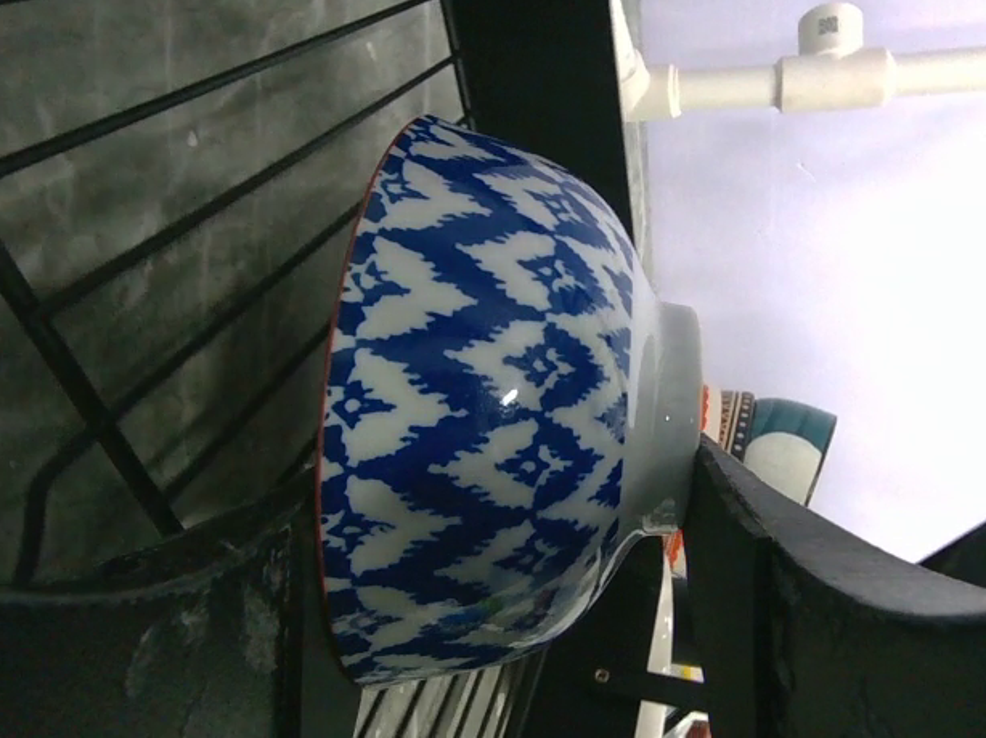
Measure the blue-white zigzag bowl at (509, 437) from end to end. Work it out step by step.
Real size ≈ 8.9 cm
Edge pixels: (483, 665), (540, 158)
Size in the image = √((540 - 483)² + (665 - 158)²) = 510 px
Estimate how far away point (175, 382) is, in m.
0.143
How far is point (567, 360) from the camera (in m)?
0.104
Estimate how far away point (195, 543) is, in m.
0.083
